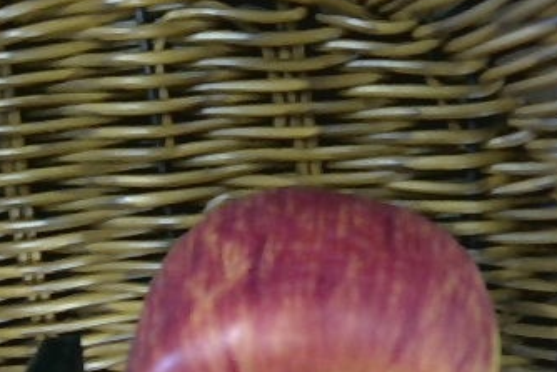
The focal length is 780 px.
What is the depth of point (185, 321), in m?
0.131
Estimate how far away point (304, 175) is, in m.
0.183
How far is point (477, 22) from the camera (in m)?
0.166
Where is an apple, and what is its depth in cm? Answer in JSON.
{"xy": [314, 357], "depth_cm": 12.2}
